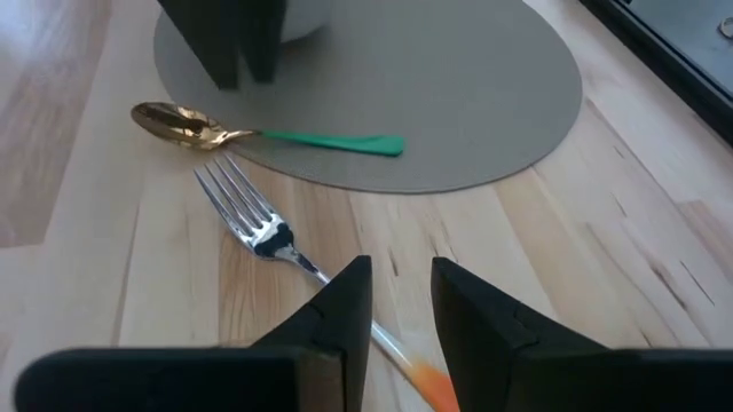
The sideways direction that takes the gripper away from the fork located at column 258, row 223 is right.
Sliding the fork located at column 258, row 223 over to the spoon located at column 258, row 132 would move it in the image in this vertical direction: up.
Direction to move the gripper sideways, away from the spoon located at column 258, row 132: right.
